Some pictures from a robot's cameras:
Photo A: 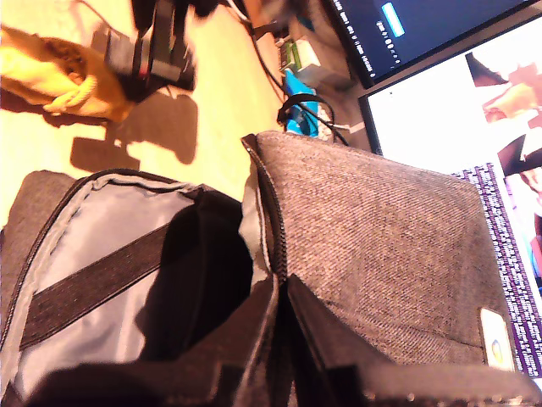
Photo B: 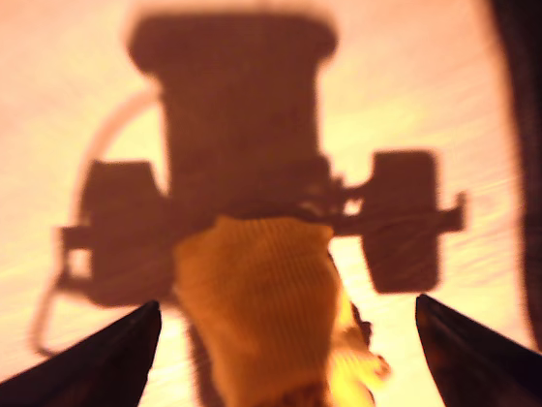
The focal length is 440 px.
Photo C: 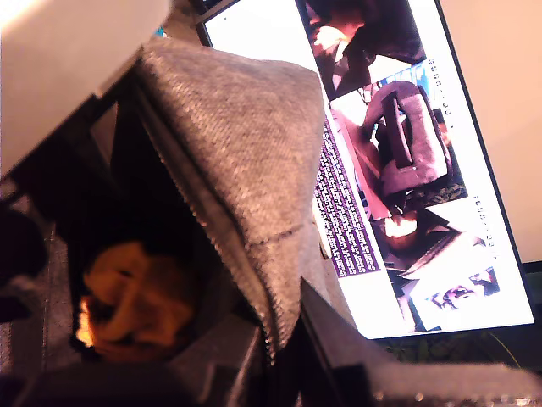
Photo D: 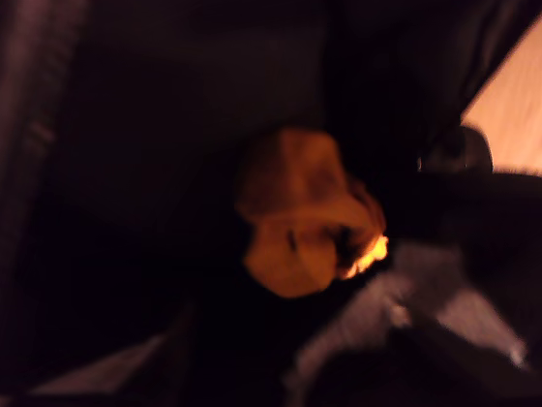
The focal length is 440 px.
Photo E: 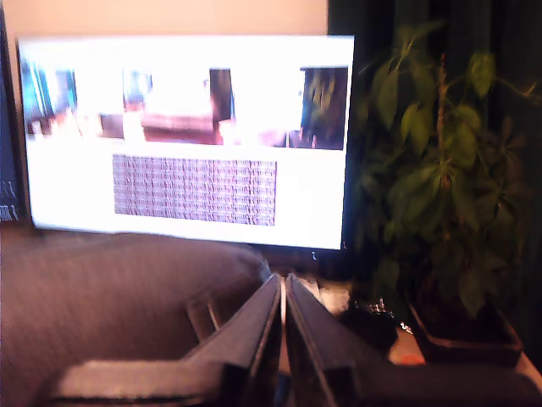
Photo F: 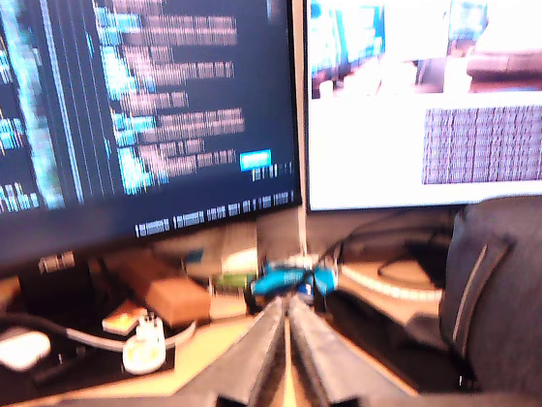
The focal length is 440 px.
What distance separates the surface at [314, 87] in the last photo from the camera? 0.577 m
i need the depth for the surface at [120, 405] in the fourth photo 0.084 m
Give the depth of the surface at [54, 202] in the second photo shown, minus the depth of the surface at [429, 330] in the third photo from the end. 0.109 m
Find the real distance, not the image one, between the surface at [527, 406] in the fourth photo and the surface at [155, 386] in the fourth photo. 0.074 m
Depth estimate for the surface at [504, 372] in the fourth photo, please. 0.085 m
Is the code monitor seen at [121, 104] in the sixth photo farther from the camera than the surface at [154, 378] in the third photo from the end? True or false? true
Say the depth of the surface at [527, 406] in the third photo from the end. 0.067 m
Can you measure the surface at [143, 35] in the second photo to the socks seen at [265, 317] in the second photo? 0.146 m
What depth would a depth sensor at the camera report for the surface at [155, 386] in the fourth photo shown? 0.099 m
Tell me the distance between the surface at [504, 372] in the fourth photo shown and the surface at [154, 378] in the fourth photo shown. 0.074 m
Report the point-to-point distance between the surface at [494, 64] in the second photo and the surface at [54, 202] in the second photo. 0.223 m
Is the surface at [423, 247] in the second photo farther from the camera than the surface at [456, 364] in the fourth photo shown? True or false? true
